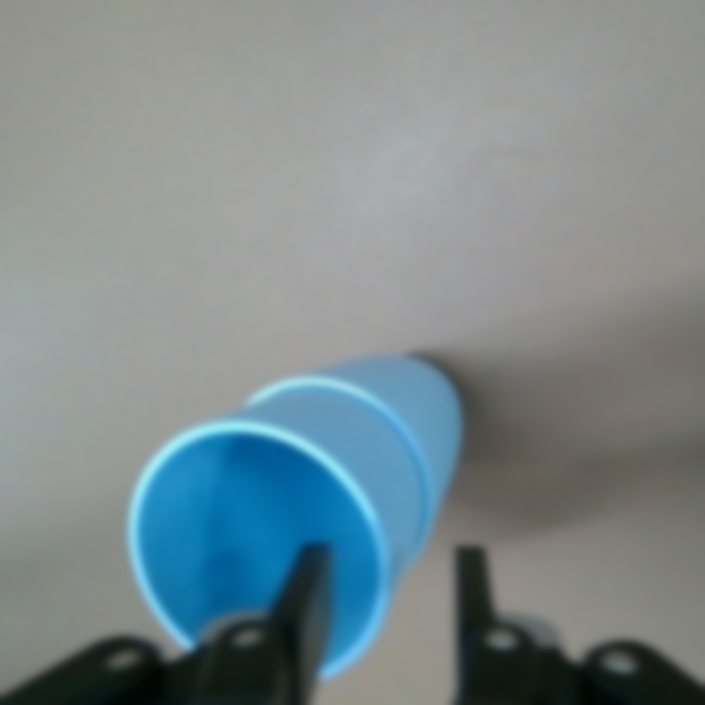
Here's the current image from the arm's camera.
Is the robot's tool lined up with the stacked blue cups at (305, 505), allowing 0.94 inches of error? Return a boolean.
false
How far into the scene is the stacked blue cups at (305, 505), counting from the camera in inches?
9.4 inches
